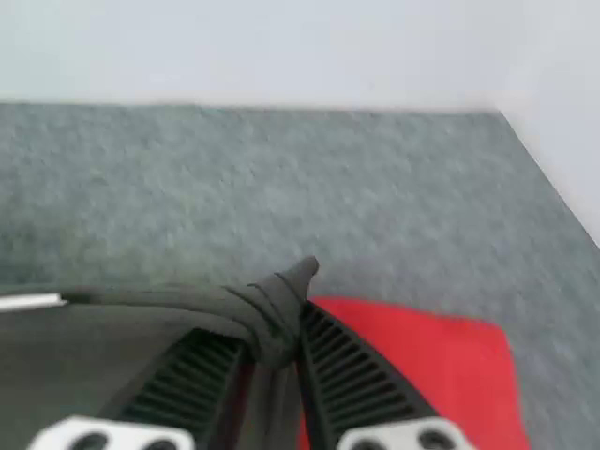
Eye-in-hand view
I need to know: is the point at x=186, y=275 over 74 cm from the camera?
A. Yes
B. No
B. No
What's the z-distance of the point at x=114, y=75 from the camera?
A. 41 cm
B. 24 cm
A. 41 cm
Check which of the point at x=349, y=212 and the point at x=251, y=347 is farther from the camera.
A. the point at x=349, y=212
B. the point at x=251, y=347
A. the point at x=349, y=212
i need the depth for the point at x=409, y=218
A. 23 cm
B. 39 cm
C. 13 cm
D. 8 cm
B. 39 cm
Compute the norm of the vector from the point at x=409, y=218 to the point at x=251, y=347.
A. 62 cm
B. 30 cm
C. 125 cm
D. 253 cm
B. 30 cm
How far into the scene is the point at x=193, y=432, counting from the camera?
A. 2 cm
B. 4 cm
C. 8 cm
C. 8 cm
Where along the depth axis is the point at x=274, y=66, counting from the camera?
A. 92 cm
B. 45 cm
B. 45 cm
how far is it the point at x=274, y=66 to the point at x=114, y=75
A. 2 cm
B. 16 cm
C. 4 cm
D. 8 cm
B. 16 cm
